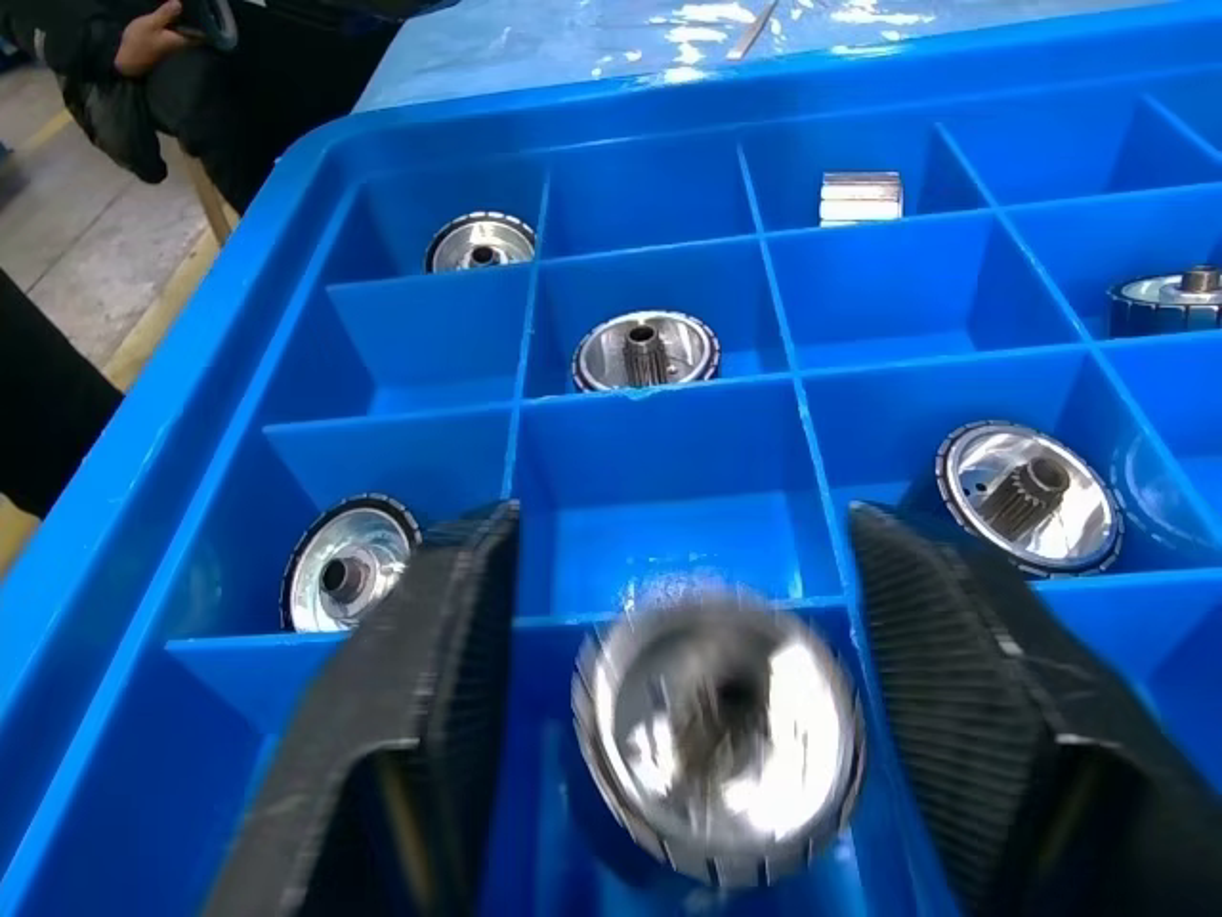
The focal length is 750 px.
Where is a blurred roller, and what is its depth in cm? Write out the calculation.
Position in the image: (715, 736)
Endpoints: (639, 608), (806, 859)
Size in the image = √((806 − 639)² + (859 − 608)²) = 301 px
Physical size ≈ 3.4 cm
Depth = focal length × physical size ÷ size in the image = 750 × 3.4 ÷ 301 = 8.5 cm
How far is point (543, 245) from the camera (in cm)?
18.7
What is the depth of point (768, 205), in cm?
20.2
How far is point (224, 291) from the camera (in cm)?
15.5
